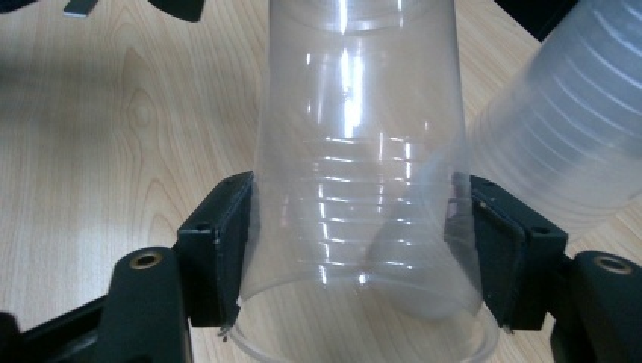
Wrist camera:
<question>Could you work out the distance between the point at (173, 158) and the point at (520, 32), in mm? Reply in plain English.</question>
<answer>A string stretched from the point at (173, 158) to the point at (520, 32) would measure 459mm.</answer>
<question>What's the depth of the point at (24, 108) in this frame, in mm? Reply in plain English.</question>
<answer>From where the picture was taken, the point at (24, 108) is about 250mm away.</answer>
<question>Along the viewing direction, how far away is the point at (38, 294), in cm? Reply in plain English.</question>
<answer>The z-distance from the camera to the point at (38, 294) is 18.3cm.</answer>
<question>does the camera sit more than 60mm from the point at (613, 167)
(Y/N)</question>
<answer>Y</answer>
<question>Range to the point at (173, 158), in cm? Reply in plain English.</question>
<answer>Along the camera's viewing axis, the point at (173, 158) is 24.5cm out.</answer>
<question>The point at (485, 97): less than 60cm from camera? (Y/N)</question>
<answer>Y</answer>
